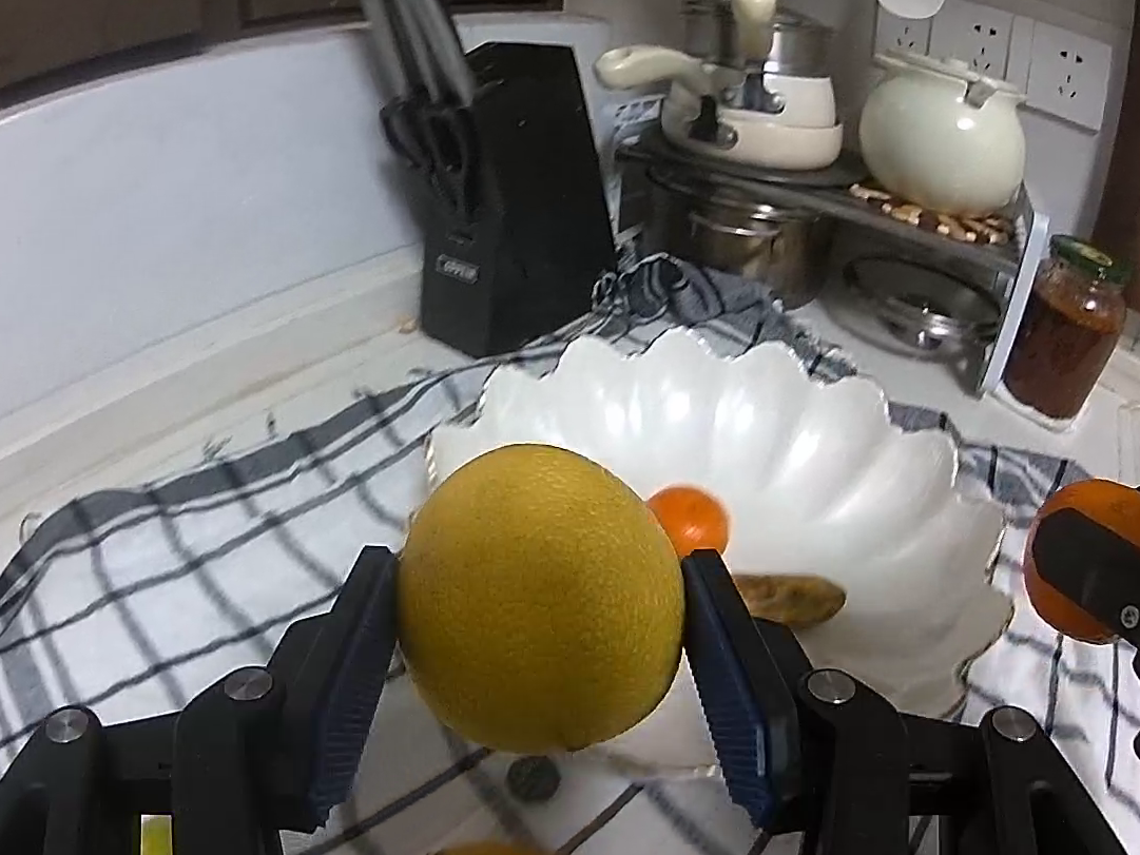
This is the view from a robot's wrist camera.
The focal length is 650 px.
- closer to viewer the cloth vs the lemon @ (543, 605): The lemon
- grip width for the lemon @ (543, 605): 2 inches
